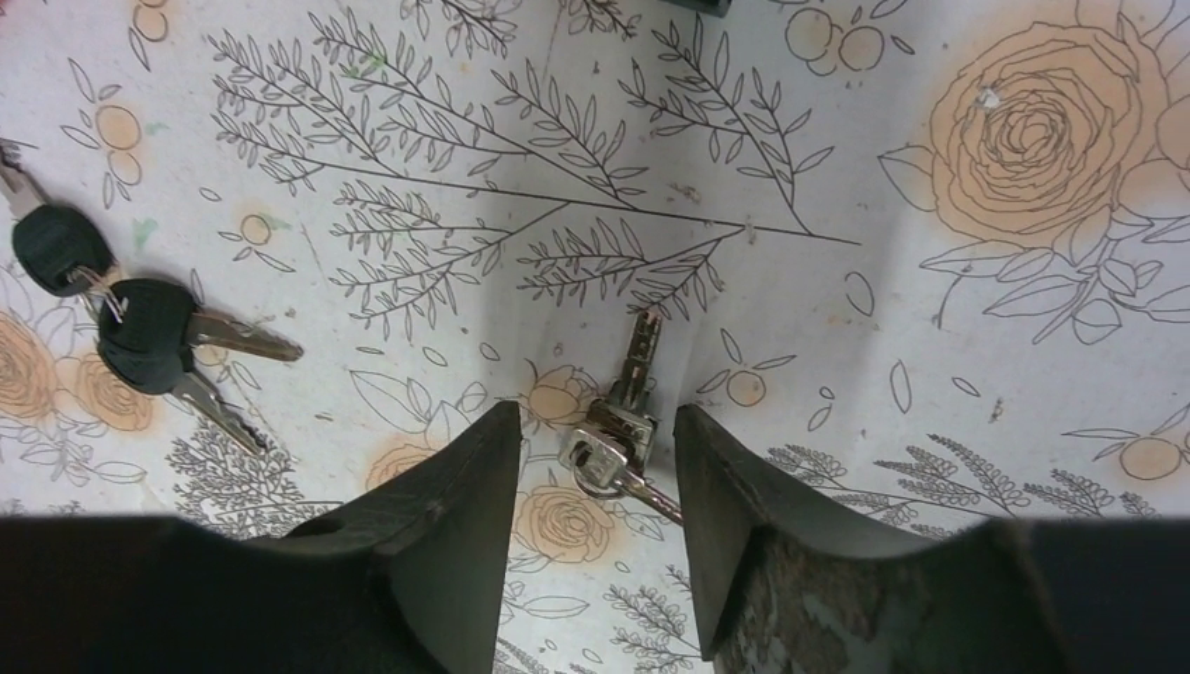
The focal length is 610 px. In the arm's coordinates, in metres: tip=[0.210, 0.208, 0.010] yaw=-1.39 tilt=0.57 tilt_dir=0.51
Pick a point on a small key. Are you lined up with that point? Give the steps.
Small key: pixel (59, 246)
Going straight down, the gripper lands at: (601, 409)
Gap right in the picture ≈ -0.150 m
Gap up in the picture ≈ 0.039 m
Picture right, in the arm's axes = (cos(yaw), sin(yaw)) = (cos(-1.39), sin(-1.39)) = (0.180, -0.984)
Picture up, in the arm's axes = (-sin(yaw), cos(yaw)) = (0.984, 0.180)
Move = gap right × picture right + gap up × picture up = -0.150 × (0.180, -0.984) + 0.039 × (0.984, 0.180) = (0.011, 0.155) m
Target = tip + move = (0.210, 0.208) + (0.011, 0.155) = (0.221, 0.363) m
Length of the move = √(0.011² + 0.155²) = 0.155 m
Lined up (within 0.02 m)? 0.155 ≥ 0.02, so no
